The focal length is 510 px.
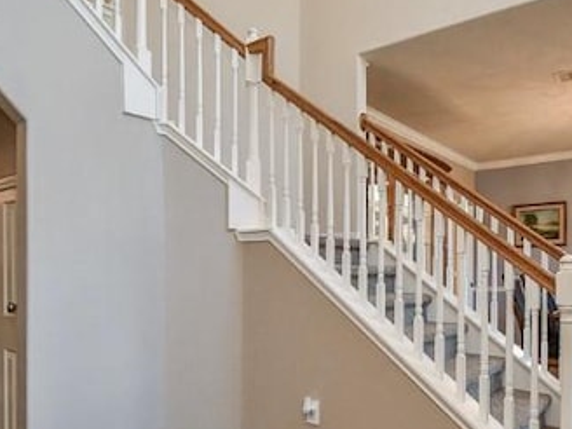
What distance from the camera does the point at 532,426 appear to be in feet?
6.19

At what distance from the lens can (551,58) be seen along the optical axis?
3799 mm

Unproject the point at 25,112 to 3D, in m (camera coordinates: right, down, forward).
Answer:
(-1.21, -0.46, 2.53)

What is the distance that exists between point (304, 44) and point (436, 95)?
1.31 metres

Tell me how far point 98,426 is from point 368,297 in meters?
1.57

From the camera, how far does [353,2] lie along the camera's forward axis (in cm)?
404

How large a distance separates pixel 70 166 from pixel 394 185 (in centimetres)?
163

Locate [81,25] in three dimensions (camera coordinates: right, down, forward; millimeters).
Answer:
(-1027, -946, 2768)

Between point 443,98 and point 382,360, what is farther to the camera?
point 443,98

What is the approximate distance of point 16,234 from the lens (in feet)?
9.13

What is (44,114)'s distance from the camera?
2.59 meters

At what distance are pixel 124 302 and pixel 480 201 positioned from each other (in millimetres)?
2156

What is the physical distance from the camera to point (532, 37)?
3.50 meters

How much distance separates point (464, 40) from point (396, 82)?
93cm

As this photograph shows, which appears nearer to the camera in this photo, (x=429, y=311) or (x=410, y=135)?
(x=429, y=311)

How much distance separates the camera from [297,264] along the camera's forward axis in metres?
2.73

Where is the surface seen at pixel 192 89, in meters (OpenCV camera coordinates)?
(-0.68, -0.91, 3.96)

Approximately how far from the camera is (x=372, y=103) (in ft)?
16.5

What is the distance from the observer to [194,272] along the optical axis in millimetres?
2970

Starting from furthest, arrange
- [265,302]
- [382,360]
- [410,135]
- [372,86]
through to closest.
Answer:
[410,135]
[372,86]
[265,302]
[382,360]

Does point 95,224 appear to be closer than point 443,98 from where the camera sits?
Yes

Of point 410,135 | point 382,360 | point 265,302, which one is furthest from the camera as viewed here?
point 410,135

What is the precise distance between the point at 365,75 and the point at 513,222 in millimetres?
1847
